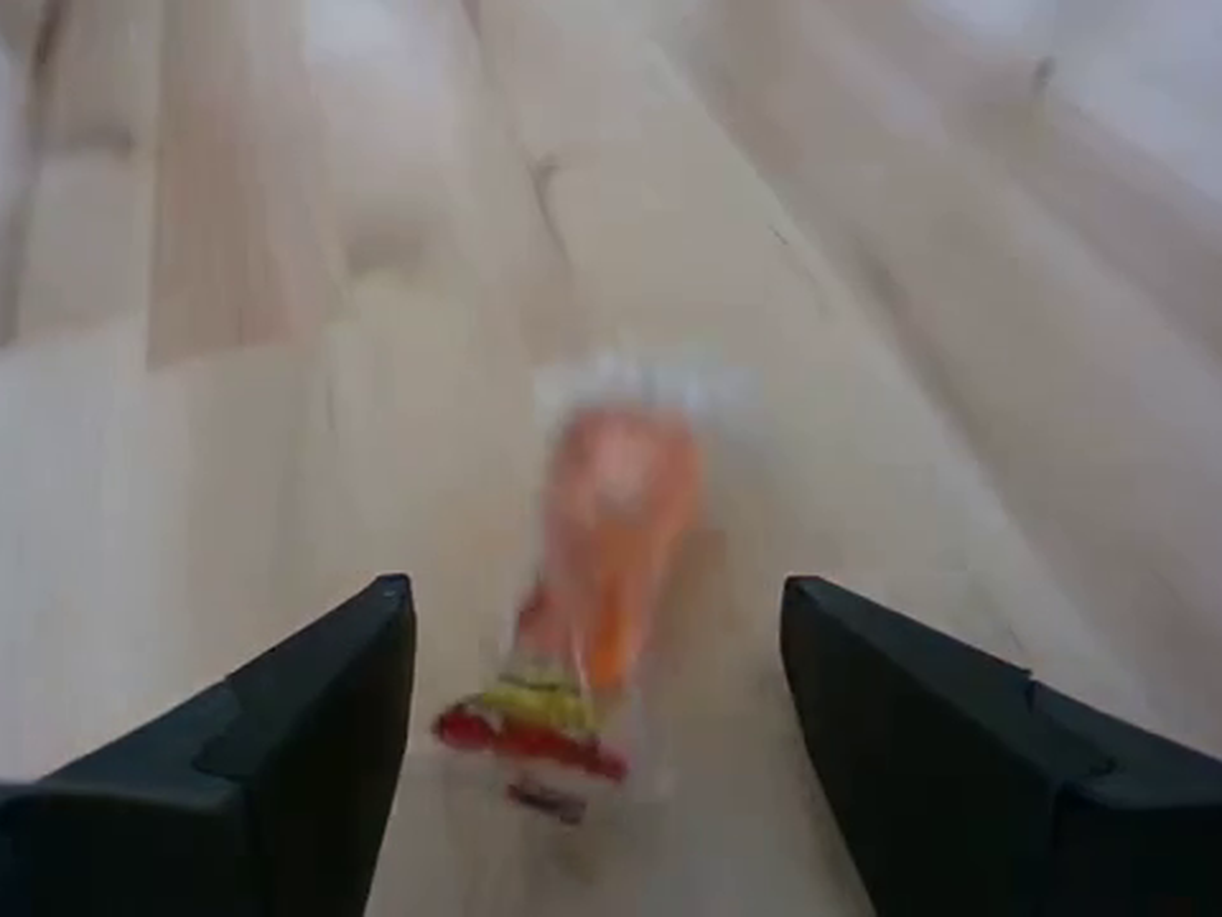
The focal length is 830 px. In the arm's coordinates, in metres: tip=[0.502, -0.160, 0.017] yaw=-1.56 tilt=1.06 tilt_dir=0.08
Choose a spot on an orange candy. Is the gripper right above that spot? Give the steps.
Orange candy: at (602, 592)
Spot straight below the gripper: (604, 622)
Gap right in the image ≈ -0.001 m
Gap up in the image ≈ 0.005 m
Image right, in the arm's axes = (cos(yaw), sin(yaw)) = (cos(-1.56), sin(-1.56)) = (0.011, -1.000)
Image up, in the arm's axes = (-sin(yaw), cos(yaw)) = (1.000, 0.011)
Move = gap right × image right + gap up × image up = -0.001 × (0.011, -1.000) + 0.005 × (1.000, 0.011) = (0.005, 0.001) m
Goal = tip + move = (0.502, -0.160) + (0.005, 0.001) = (0.507, -0.159) m
Distance to move = √(0.005² + 0.001²) = 0.005 m
Lined up (within 0.02 m)? 0.005 < 0.02, so yes
